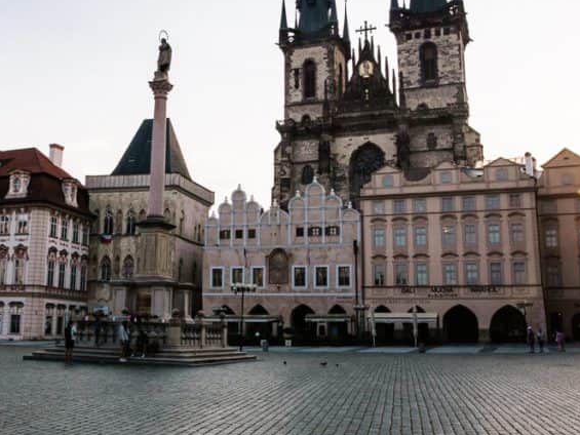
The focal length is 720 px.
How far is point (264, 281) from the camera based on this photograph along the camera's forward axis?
191 ft

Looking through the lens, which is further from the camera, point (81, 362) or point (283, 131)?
point (283, 131)

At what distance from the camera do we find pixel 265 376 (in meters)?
22.1

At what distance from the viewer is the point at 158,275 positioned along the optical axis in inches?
1105

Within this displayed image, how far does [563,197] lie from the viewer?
188 feet

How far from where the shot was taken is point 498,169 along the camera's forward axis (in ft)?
185

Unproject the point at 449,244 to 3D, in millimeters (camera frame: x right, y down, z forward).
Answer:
(11832, 1991, 56631)

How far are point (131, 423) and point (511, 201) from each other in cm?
4849

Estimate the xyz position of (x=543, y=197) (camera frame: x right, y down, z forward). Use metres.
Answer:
(18.95, -1.59, 57.51)

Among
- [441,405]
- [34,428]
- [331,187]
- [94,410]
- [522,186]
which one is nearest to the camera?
[34,428]

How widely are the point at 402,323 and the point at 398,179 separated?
1120 centimetres

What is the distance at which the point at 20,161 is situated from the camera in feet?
194

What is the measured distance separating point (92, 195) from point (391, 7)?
38.6 m

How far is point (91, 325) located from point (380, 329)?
1247 inches

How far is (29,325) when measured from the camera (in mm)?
52939

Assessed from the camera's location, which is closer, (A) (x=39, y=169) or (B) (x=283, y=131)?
(A) (x=39, y=169)

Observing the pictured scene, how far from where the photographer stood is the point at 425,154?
69185 millimetres

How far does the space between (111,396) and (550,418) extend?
8325 millimetres

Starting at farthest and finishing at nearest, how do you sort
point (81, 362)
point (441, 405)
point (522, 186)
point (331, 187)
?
point (331, 187) > point (522, 186) > point (81, 362) > point (441, 405)

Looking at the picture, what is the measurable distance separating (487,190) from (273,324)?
750 inches

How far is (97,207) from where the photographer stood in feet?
206

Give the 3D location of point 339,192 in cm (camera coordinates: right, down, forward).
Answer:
(456, -243, 6965)

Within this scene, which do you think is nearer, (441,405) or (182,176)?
(441,405)
